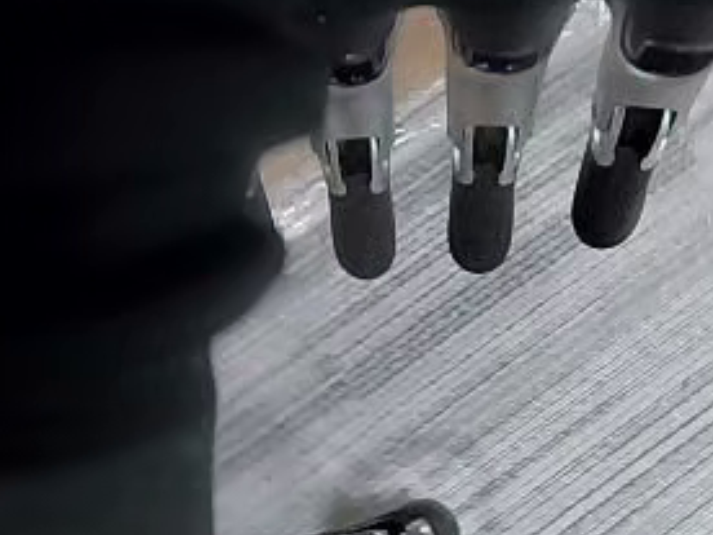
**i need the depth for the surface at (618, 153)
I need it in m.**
approximately 0.147 m

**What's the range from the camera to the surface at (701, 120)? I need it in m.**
approximately 0.640 m

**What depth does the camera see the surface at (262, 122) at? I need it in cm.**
approximately 6.7 cm

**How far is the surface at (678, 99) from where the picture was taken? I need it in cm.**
approximately 11.9 cm

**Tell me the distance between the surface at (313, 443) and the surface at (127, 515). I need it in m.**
approximately 0.535 m

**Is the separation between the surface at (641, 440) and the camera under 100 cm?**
yes

